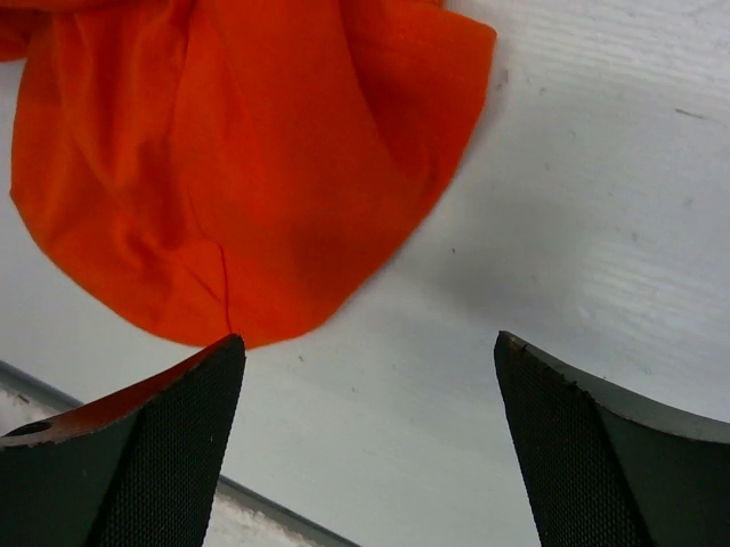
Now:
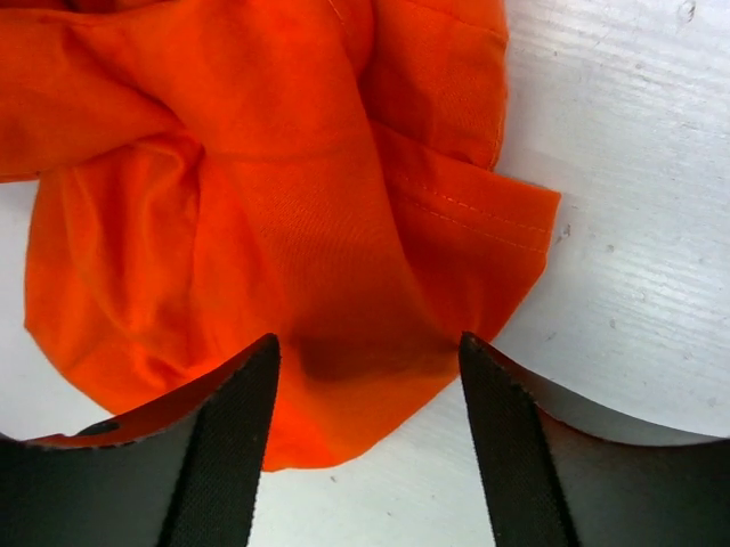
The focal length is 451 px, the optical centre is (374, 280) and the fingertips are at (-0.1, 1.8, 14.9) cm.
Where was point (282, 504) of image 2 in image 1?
[254, 388]
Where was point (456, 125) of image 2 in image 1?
out of view
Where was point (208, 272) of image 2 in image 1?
[187, 122]
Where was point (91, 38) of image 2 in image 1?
out of view
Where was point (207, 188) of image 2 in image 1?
[194, 38]
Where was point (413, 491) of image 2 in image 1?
[375, 362]
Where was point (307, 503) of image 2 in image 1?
[277, 386]
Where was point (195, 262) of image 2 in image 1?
[179, 111]
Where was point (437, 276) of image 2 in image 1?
[391, 117]
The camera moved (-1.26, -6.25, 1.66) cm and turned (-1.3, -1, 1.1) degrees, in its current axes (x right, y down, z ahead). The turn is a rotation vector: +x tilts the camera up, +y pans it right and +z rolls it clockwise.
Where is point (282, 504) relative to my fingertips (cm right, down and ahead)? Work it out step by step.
Match in image 1: (254, 388)
Lens distortion: small
Corrected for the turn = (254, 388) rotated by (1.3, 1, -1.1) degrees = (265, 379)
Parallax in y = 379 − 504 = -125 px
Pixels from centre = 379 − 280 = 99 px
Depth = (focal length × move down − pixels from centre × move ahead) ÷ parallax = (451 × (-6.25) − 99 × 1.66) ÷ (-125) = (-2818.75 − 164.34) ÷ (-125) = -2983.09 ÷ (-125) = 23.9 cm
Right of the camera ≈ -4.9 cm
Down from the camera ≈ 12.1 cm
Offset = (right, down, depth) − fingertips = (-4.9, 12.1, 23.9) − (-0.1, 1.8, 14.9) = (-4.8, 10.3, 9.0) cm
Between the fingers? no
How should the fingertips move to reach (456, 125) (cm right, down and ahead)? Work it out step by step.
Match in image 1: out of view, so can't triangulate
Estimated depth ≈ 13.4 cm
Right of the camera = (x − centre x) × depth ÷ focal length = (456 − 374) × 13.4 ÷ 451 = 2.4 cm
Down from the camera = (y − centre y) × depth ÷ focal length = (125 − 280) × 13.4 ÷ 451 = -4.6 cm
Offset = (right, down, depth) − fingertips = (2.4, -4.6, 13.4) − (-0.1, 1.8, 14.9) = (2.5, -6.4, -1.5) cm
Between the fingers? no
